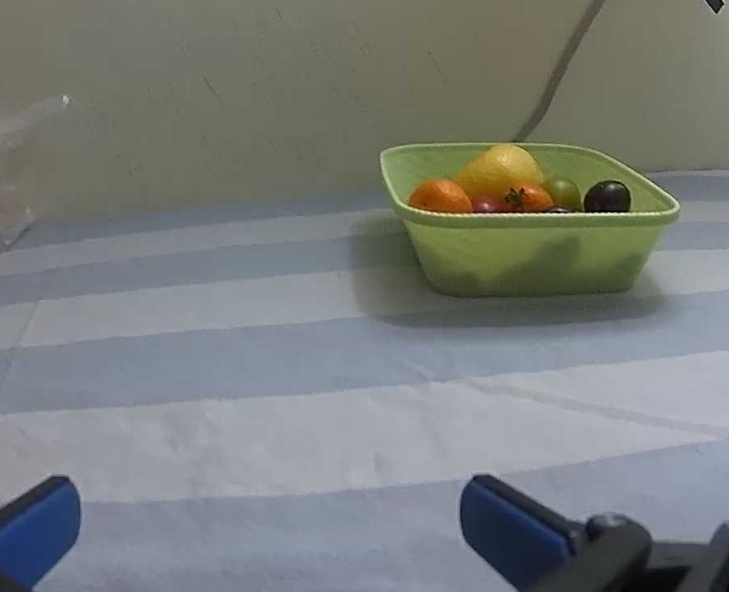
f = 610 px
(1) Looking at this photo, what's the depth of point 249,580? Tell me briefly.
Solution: Somewhere near 0.180 meters.
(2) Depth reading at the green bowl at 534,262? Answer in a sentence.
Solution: It's roughly 0.321 meters from the lens.
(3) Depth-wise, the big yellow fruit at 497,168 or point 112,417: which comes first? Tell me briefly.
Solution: Point 112,417, by the look of it.
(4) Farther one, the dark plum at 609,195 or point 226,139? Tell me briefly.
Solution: Point 226,139, I'd say.
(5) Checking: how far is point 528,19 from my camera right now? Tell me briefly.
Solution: Somewhere near 0.504 meters.
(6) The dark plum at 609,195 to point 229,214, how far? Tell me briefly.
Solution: About 0.300 meters.
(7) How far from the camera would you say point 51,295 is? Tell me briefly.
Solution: About 0.366 meters from the camera.
